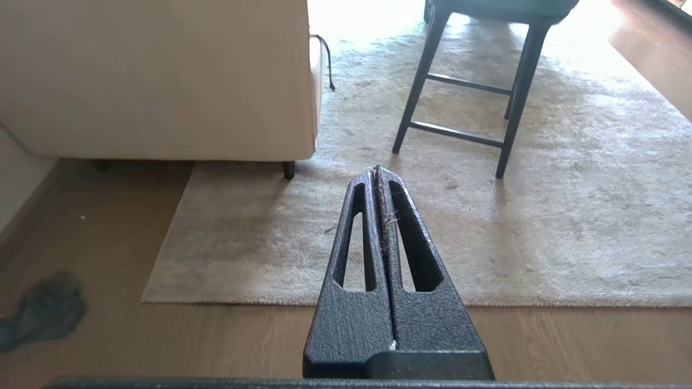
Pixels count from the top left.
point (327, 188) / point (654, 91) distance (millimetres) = 1583
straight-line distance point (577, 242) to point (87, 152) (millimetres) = 1464
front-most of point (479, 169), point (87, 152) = point (87, 152)
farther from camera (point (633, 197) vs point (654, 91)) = point (654, 91)
